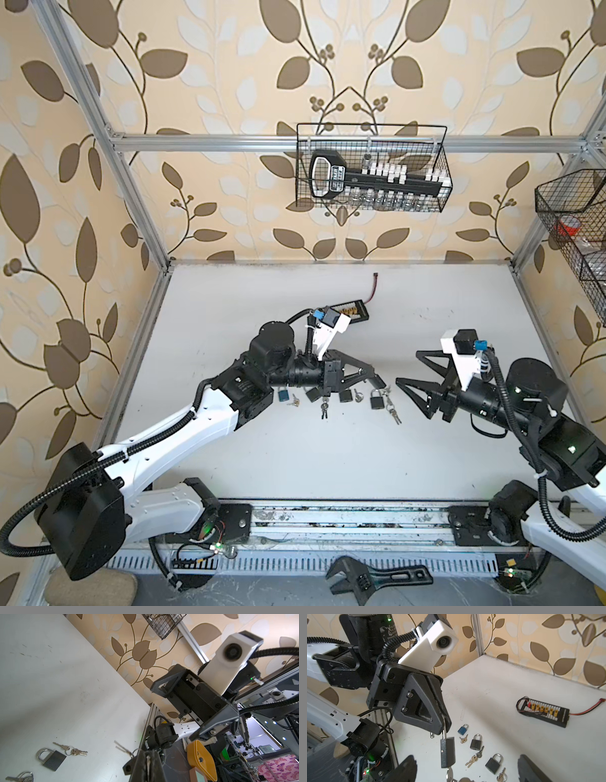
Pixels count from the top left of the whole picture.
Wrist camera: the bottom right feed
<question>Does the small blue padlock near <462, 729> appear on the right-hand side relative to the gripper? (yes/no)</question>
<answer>no</answer>
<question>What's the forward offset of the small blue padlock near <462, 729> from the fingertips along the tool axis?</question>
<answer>The remaining forward travel before the fingers are even with the small blue padlock near <462, 729> is 29.9 cm.</answer>
